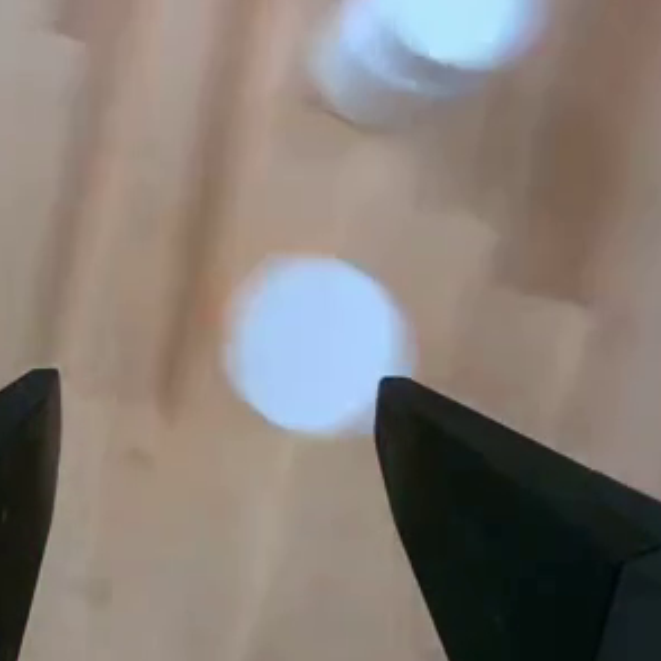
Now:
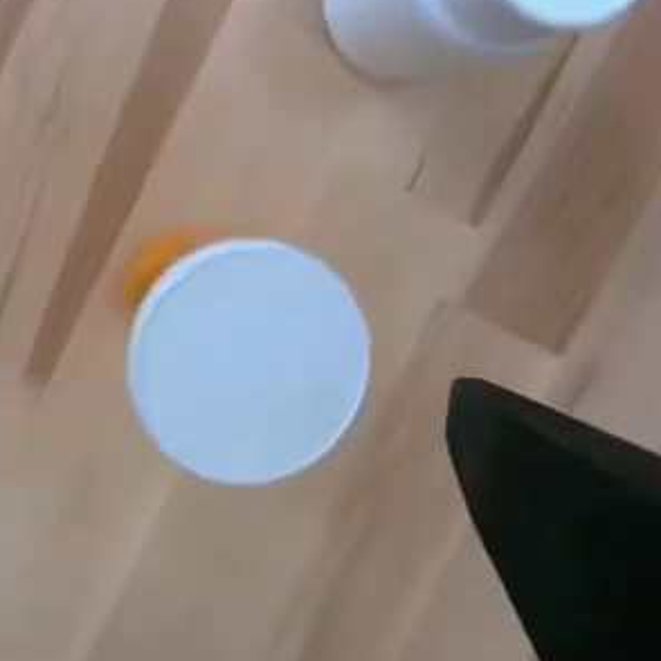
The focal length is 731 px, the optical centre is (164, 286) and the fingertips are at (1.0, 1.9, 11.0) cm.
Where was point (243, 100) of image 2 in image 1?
[276, 167]
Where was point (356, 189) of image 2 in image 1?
[375, 212]
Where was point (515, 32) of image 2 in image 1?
[450, 79]
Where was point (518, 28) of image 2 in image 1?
[449, 75]
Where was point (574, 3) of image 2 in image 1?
[477, 49]
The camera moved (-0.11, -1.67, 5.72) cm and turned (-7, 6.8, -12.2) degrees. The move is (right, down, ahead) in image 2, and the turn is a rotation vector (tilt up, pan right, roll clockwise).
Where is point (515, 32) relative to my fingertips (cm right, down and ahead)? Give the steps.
Match in image 1: (450, 79)
Lens distortion: small
Without the rotation = (450, 79) rotated by (7, -6.8, 12.2) degrees = (409, 47)
Disparity in x = 409 - 515 = -106 px
Pixels from centre = 409 - 164 = 245 px
Depth = (focal length * move right - pixels from centre * move ahead) / disparity = (731 * (-0.11) - 245 * 5.72) / (-106) = (-80.41 - 1401.4) / (-106) = -1481.81 / (-106) = 14.0 cm
Right of the camera = (x - centre x) * depth / focal length = (515 - 164) * 14.0 / 731 = 6.7 cm
Down from the camera = (y - centre y) * depth / focal length = (32 - 286) * 14.0 / 731 = -4.9 cm
Offset = (right, down, depth) - fingertips = (6.7, -4.9, 14.0) - (1.0, 1.9, 11.0) = (5.7, -6.8, 3.0) cm
Between the fingers? no
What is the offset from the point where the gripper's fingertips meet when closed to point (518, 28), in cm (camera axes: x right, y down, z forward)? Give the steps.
Match in image 1: (449, 75)
Lens distortion: small
Without the rotation = (449, 75) rotated by (7, -6.8, 12.2) degrees = (409, 43)
Disparity in x = 409 - 518 = -109 px
Pixels from centre = 409 - 164 = 245 px
Depth = (focal length * move right - pixels from centre * move ahead) / disparity = (731 * (-0.11) - 245 * 5.72) / (-109) = (-80.41 - 1401.4) / (-109) = -1481.81 / (-109) = 13.6 cm
Right of the camera ~ 6.7 cm
Down from the camera ~ -4.9 cm
Offset = (right, down, depth) - fingertips = (6.7, -4.9, 13.6) - (1.0, 1.9, 11.0) = (5.7, -6.8, 2.6) cm
Between the fingers? no
